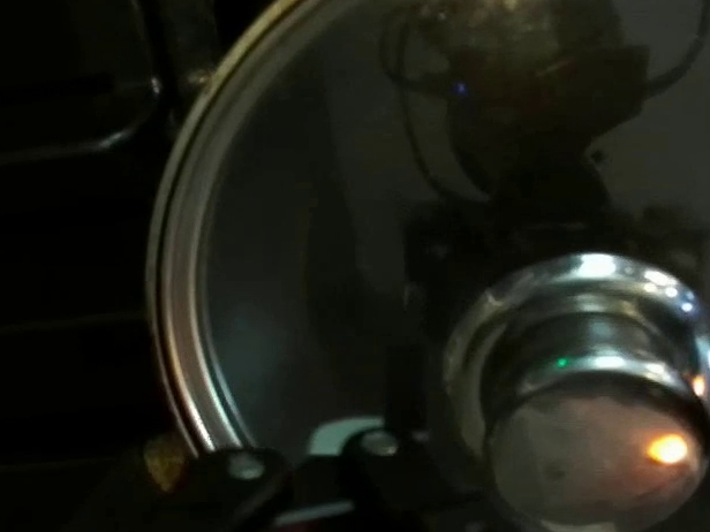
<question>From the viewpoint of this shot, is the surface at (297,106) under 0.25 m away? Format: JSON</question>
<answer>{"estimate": true}</answer>
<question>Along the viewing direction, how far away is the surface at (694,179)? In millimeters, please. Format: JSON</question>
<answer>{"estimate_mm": 181}</answer>
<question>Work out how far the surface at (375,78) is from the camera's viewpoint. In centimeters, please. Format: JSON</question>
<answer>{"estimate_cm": 17.8}</answer>
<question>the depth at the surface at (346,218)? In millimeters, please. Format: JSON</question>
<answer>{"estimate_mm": 195}</answer>
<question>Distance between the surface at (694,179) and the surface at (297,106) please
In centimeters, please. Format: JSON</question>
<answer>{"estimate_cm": 8.7}</answer>
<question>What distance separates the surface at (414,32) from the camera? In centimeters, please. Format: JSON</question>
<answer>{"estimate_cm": 17.2}</answer>
